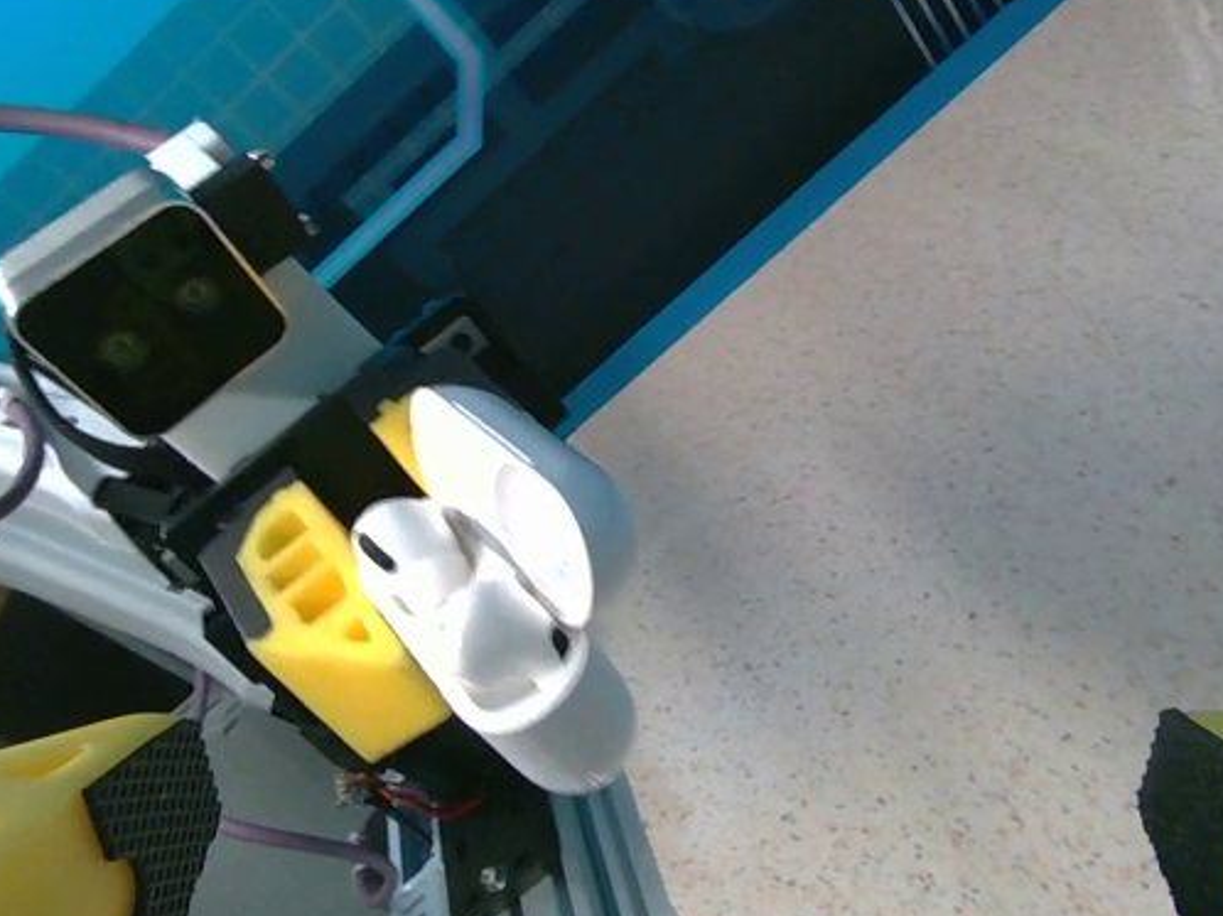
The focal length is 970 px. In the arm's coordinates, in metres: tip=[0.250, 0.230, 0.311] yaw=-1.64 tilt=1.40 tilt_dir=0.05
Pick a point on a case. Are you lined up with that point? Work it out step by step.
Case: pixel (566, 728)
Where the gripper would land if lowered vertically: below the picture
Offset right in the picture ≈ -0.033 m
Offset up in the picture ≈ 0.027 m
Picture right, in the arm's axes = (cos(yaw), sin(yaw)) = (cos(-1.64), sin(-1.64)) = (-0.069, -0.998)
Picture up, in the arm's axes = (-sin(yaw), cos(yaw)) = (0.998, -0.069)
Move = offset right · picture right + offset up · picture up = -0.033 · (-0.069, -0.998) + 0.027 · (0.998, -0.069) = (0.029, 0.031) m
Target = tip + move = (0.250, 0.230) + (0.029, 0.031) = (0.279, 0.261) m
Distance to move = √(0.029² + 0.031²) = 0.042 m
Lined up (within 0.02 m)? 0.042 ≥ 0.02, so no
